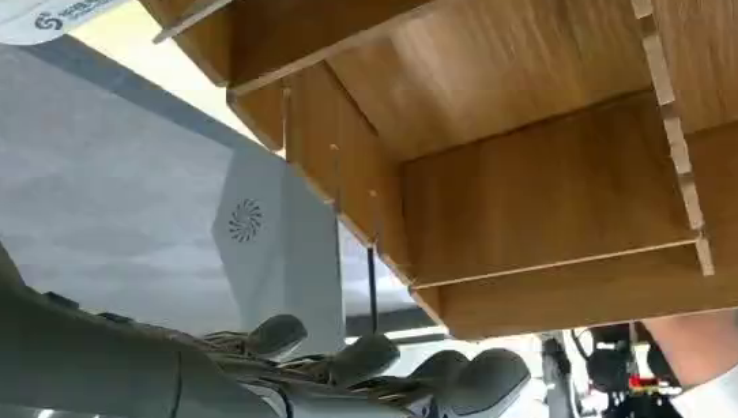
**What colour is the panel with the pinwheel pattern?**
Grey

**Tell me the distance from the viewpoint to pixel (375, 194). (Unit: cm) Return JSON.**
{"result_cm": 21.6}

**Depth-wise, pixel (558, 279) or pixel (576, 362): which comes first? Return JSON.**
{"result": "pixel (558, 279)"}

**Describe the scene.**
A brown wooden structure with dividers fills the upper right of the view. Dark robotic fingers reach in along the bottom, and a grey panel with a round pinwheel-shaped pattern is on the left. Part of a person's arm and some dark equipment show at the lower right.

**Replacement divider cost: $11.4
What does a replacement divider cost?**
$11.4

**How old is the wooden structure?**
I can't tell its age from the photo.

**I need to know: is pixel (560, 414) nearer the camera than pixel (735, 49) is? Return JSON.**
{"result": false}

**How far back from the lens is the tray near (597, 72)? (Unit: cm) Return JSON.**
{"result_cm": 20.0}

